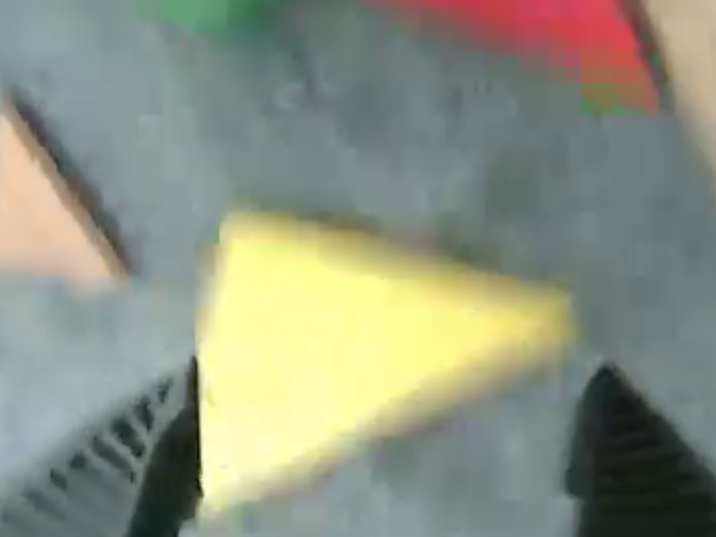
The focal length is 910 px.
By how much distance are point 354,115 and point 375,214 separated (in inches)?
0.78

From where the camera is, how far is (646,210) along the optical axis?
178 mm

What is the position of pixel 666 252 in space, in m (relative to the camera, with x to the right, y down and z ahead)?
(0.059, -0.003, 0.180)

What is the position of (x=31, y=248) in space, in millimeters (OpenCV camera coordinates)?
(-68, -4, 186)

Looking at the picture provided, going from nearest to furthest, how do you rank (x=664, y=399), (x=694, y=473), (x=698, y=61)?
(x=694, y=473)
(x=698, y=61)
(x=664, y=399)

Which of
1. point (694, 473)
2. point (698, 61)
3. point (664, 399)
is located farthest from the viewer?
point (664, 399)

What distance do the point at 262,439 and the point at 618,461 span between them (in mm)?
101

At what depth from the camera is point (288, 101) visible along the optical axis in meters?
0.178

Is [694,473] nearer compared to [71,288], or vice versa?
[694,473]

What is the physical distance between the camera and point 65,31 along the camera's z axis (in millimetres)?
179

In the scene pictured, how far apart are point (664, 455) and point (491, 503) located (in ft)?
0.306

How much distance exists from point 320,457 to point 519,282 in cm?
5.5

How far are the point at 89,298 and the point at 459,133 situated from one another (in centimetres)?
8.3

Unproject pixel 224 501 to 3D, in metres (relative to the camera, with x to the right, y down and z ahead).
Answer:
(-0.029, 0.050, 0.194)

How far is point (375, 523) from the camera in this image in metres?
0.193

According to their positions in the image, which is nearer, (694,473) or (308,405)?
(694,473)

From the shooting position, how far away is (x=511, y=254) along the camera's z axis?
0.181 metres

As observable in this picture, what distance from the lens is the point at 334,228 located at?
182 mm

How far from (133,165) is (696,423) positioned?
4.85 inches

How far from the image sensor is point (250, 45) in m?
0.177

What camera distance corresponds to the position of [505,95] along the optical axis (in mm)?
176

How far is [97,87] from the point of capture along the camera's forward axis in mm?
180

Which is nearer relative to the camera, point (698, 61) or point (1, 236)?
point (698, 61)
